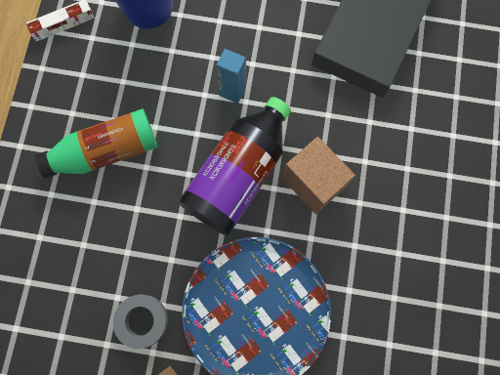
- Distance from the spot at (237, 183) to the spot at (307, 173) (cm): 7.8
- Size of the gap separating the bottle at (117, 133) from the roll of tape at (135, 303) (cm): 15.6
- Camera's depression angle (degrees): 77
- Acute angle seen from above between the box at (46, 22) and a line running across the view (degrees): 25
